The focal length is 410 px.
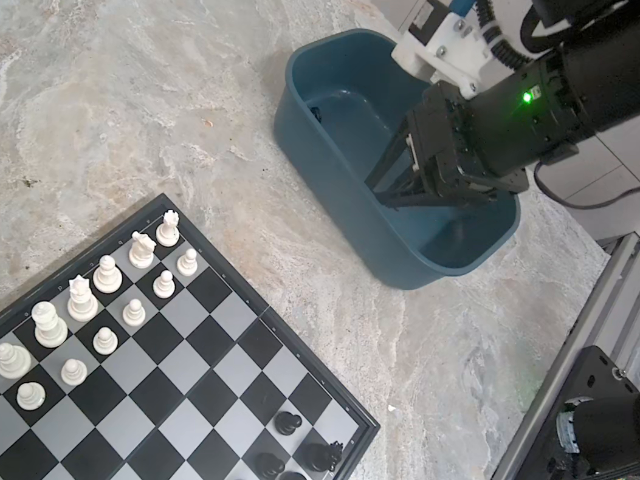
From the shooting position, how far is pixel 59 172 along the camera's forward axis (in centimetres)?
31.5

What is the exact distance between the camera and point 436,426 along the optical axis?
377 millimetres

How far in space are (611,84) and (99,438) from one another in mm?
359

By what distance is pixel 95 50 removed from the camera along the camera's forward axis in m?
0.388

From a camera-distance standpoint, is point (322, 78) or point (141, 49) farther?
point (322, 78)

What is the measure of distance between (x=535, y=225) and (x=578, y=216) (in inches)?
5.77

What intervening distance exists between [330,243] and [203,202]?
129mm

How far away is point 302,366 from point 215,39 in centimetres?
35.2

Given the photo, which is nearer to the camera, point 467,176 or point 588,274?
point 467,176

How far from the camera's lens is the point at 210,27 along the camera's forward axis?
0.472 metres

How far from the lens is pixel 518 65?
31.3 centimetres

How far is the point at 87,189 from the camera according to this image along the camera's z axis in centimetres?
32.0

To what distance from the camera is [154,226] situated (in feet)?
1.025

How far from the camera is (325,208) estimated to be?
1.406ft

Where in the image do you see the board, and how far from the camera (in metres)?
[175,389], 0.263 metres

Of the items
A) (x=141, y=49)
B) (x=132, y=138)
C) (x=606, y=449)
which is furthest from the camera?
(x=141, y=49)

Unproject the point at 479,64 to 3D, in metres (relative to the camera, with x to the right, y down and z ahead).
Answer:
(0.116, -0.123, 0.368)

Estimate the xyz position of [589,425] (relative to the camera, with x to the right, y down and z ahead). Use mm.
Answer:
(235, 158, 407)
